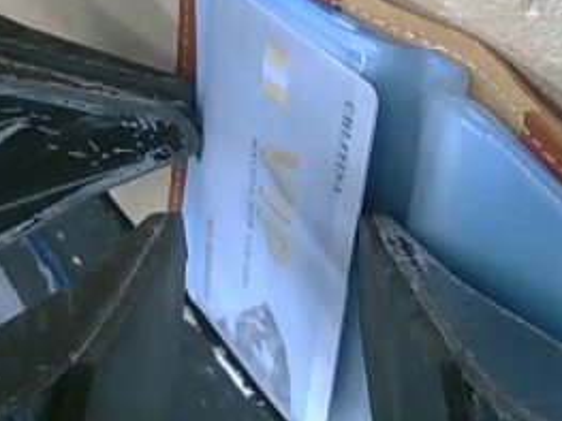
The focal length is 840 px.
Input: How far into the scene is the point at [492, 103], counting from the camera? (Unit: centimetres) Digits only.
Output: 12.1
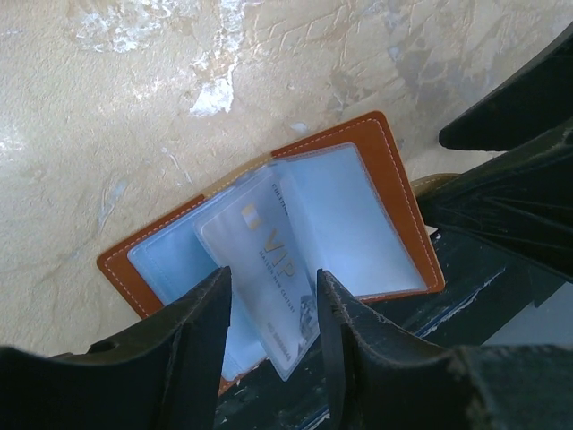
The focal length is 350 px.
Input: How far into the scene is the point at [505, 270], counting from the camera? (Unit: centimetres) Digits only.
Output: 27.8
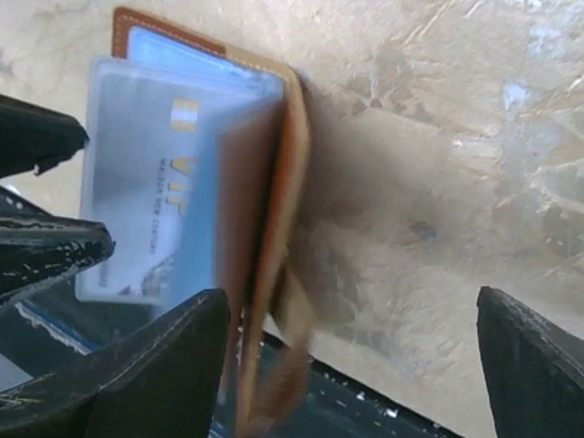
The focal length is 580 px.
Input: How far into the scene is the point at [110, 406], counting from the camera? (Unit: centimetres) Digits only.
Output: 8.2
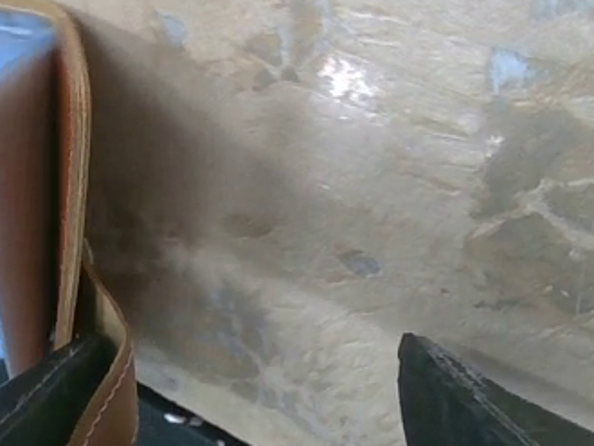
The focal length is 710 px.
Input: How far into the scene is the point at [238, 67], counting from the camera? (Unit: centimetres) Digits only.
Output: 16.1
